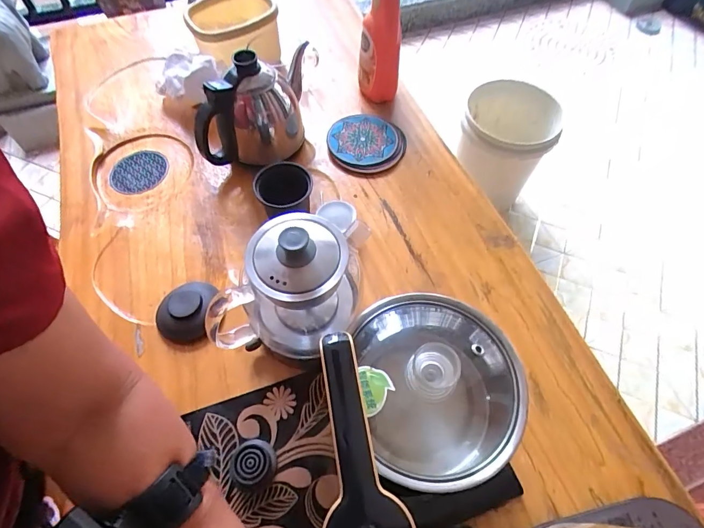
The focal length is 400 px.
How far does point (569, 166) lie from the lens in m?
1.277

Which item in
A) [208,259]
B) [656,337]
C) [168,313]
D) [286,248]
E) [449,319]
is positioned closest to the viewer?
[286,248]

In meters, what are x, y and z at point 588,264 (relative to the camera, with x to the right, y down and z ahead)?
(0.755, 0.001, 1.288)

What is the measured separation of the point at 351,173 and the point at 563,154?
0.918m

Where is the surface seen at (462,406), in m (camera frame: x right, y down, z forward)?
(0.109, 0.140, 0.397)

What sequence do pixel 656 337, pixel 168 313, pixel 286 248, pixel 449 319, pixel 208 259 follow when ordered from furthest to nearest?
pixel 656 337, pixel 208 259, pixel 168 313, pixel 449 319, pixel 286 248

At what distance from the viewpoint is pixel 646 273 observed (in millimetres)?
1259

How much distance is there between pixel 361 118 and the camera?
63.3 cm

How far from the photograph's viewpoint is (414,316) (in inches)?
15.67

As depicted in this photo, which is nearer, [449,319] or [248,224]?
[449,319]

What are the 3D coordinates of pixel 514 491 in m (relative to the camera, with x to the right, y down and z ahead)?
(0.162, 0.226, 0.401)

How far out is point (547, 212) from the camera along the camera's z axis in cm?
141.8

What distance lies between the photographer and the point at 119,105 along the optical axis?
721 mm

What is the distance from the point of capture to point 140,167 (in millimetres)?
654

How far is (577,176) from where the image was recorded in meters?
1.318

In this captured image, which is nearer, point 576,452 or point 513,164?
point 576,452

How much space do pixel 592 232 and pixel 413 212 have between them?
1.133 metres

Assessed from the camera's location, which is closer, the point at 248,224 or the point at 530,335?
the point at 530,335

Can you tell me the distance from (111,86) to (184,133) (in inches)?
8.14

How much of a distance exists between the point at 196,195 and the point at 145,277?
0.144 metres

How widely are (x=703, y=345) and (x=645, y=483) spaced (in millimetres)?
1026

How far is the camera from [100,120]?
2.279 feet

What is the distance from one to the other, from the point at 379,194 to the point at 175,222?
11.96 inches
